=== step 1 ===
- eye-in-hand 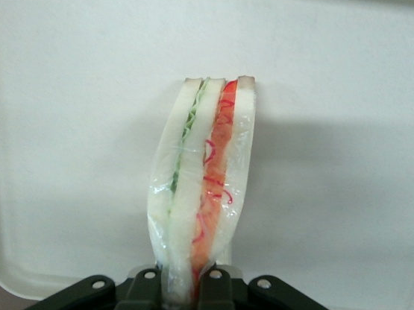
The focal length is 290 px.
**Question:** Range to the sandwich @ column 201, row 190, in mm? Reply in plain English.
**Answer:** Roughly 128 mm from the viewpoint.

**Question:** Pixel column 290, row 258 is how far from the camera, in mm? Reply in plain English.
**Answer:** It's roughly 239 mm from the lens.

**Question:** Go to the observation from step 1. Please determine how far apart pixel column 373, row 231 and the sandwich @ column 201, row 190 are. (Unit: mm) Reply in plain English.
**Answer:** Roughly 175 mm in a straight line.

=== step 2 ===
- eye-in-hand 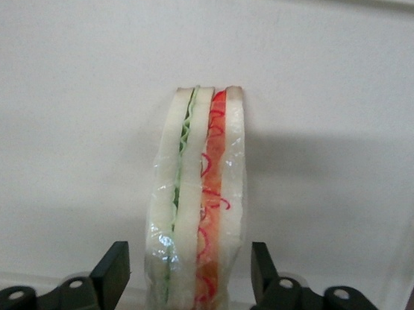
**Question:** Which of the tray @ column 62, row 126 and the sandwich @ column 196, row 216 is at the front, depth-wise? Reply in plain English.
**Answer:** Looks like the sandwich.

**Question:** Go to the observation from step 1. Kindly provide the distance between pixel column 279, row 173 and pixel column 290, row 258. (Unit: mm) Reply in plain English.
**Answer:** Close to 77 mm.

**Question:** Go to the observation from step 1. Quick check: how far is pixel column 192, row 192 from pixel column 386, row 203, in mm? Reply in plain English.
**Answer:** That's roughly 175 mm.

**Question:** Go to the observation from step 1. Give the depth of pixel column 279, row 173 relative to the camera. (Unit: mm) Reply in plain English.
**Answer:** 218 mm or so.

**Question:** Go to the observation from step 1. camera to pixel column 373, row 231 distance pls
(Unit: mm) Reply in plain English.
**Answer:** Close to 228 mm.

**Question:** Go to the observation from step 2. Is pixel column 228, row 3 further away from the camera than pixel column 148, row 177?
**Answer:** No.

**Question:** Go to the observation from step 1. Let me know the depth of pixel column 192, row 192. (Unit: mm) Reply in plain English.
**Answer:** Looks like 128 mm.

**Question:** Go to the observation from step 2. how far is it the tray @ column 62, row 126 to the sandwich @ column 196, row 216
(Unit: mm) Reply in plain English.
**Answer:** Around 134 mm.

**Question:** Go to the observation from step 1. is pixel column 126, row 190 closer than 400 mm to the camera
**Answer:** Yes.

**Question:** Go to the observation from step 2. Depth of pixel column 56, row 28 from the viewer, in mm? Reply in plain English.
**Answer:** Approximately 196 mm.

